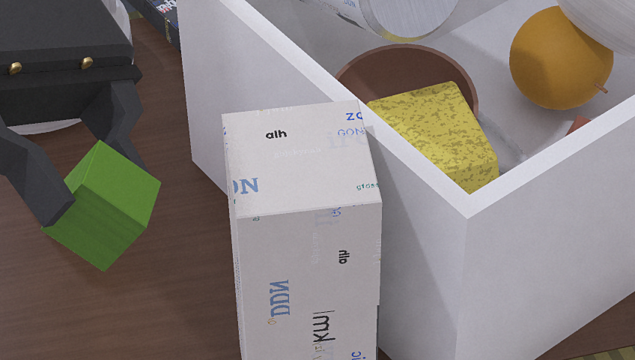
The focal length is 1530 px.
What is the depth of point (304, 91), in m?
0.835
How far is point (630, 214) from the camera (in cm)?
87.0
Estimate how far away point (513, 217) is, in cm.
78.2
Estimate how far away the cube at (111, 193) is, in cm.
50.5
